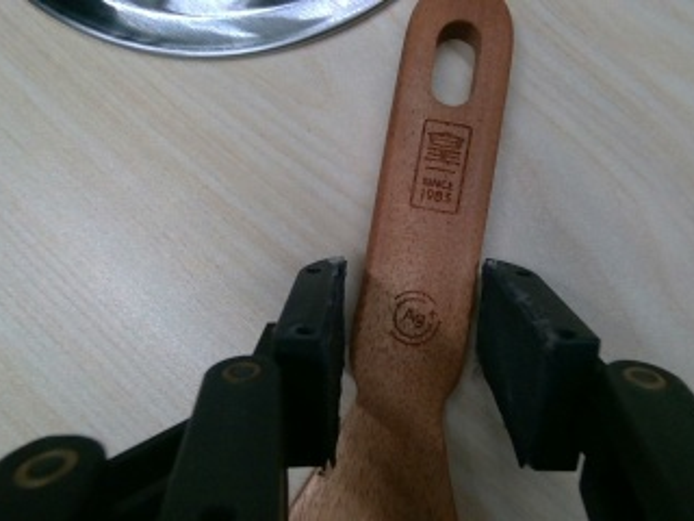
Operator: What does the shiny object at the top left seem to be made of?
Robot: It seems to be made of polished metal.
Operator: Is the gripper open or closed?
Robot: Open, with its fingers apart
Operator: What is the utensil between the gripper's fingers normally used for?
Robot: Stirring or turning food while cooking
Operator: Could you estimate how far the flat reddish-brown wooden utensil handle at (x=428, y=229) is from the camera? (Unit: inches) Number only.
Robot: 3.6
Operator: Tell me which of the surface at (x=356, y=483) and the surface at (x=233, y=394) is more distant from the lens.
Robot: surface at (x=356, y=483)
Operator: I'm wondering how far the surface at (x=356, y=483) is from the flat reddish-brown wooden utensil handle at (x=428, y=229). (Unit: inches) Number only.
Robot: 2.0
